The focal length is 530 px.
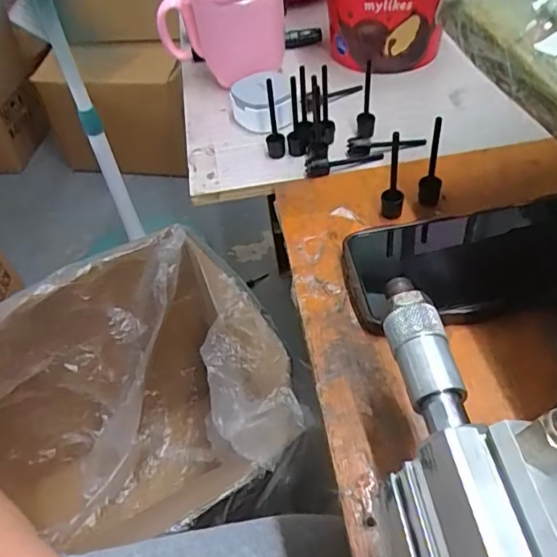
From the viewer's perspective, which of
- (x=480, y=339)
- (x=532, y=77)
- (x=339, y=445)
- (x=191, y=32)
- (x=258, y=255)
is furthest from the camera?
(x=258, y=255)

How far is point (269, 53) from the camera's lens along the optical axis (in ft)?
1.912

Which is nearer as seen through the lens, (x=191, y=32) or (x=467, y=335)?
(x=467, y=335)

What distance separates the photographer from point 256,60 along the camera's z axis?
602 mm

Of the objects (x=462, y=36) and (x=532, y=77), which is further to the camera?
(x=462, y=36)

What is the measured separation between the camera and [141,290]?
0.816 m

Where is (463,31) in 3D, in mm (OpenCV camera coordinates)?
(97, -130, 283)

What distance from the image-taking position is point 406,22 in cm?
46.8

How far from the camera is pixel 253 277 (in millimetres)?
1307

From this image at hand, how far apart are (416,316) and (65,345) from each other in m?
0.723

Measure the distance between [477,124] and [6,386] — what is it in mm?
699

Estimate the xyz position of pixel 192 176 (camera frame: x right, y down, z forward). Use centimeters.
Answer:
(-6.8, -8.1, 42.8)

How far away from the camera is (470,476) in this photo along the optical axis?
0.498ft

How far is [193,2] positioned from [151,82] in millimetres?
942

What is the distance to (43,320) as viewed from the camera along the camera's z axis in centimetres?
76.1

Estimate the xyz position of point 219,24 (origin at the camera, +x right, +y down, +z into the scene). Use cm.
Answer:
(-5.5, -23.5, 50.0)

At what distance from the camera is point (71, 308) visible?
0.774 metres

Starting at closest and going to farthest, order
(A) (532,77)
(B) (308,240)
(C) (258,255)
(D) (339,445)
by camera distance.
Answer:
(A) (532,77), (D) (339,445), (B) (308,240), (C) (258,255)

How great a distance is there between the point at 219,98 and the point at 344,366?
11.96 inches

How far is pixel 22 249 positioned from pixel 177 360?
2.810 ft

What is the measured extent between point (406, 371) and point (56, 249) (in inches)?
59.94

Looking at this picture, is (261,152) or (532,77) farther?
(261,152)

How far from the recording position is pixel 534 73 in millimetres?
231
